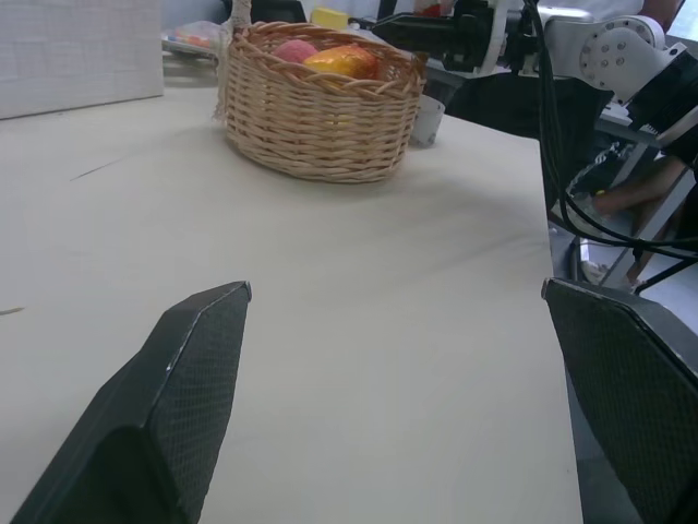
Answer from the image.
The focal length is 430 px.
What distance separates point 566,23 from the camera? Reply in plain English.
It's 364 millimetres away.
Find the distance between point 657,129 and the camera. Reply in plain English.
Point 657,129 sits about 371 millimetres away.
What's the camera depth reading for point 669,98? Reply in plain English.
It's roughly 357 millimetres from the lens.
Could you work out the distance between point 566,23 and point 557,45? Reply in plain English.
Approximately 17 millimetres.
